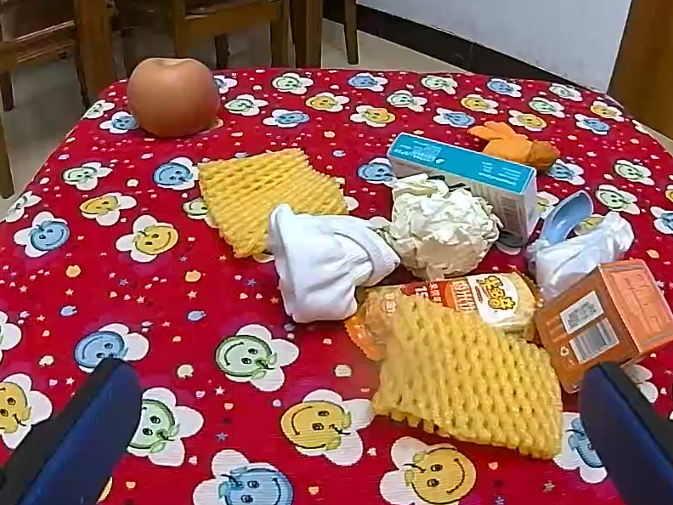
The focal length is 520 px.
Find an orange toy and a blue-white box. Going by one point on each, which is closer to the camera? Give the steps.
Orange toy: pixel (490, 136), depth: about 39.8 cm
Blue-white box: pixel (500, 182), depth: about 27.8 cm
Depths: 27.8 < 39.8
Closer to the camera: blue-white box
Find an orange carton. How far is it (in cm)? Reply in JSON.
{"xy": [608, 316], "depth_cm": 20.0}
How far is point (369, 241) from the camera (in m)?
0.254
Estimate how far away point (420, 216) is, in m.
0.259
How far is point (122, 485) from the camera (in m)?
0.174
